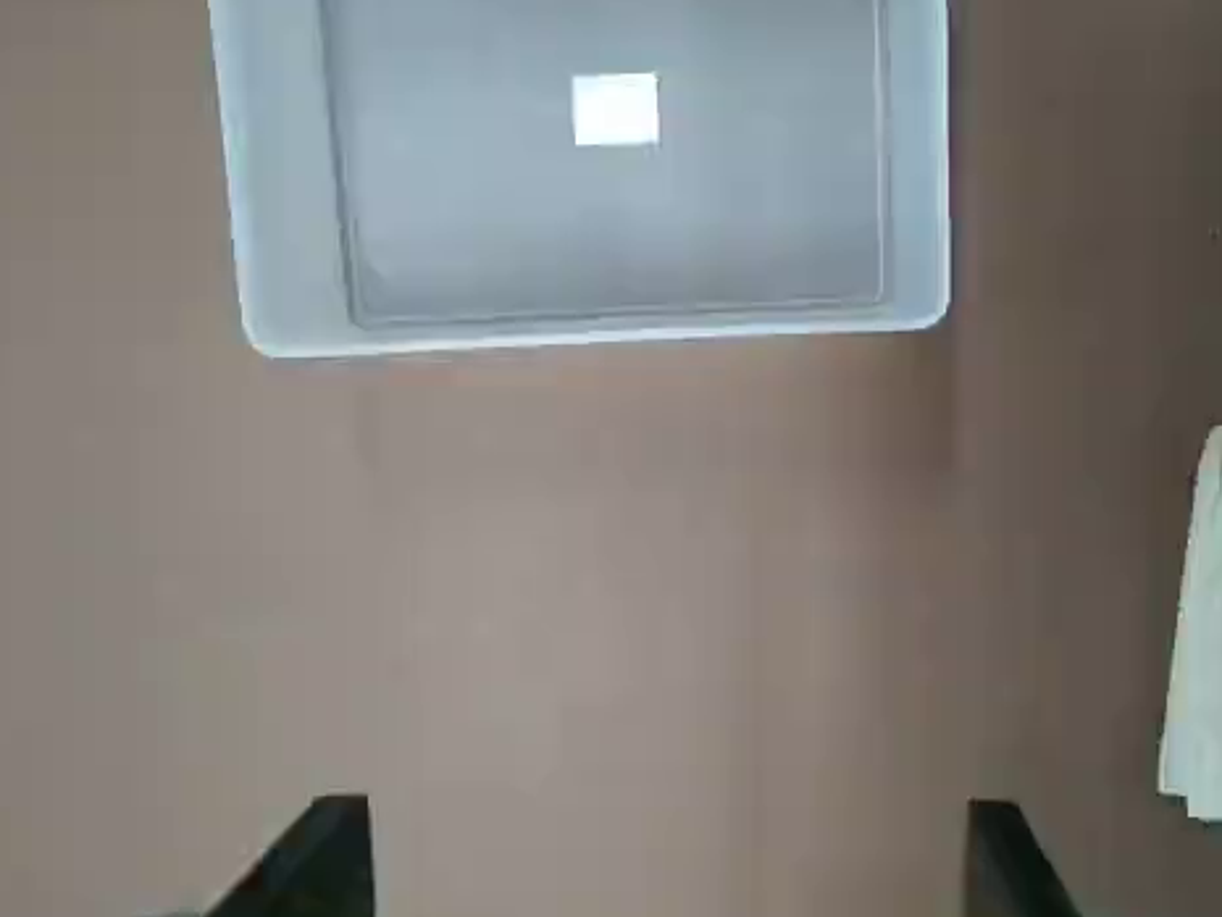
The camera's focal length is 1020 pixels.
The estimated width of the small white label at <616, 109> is 45mm.
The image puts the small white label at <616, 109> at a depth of 547mm.
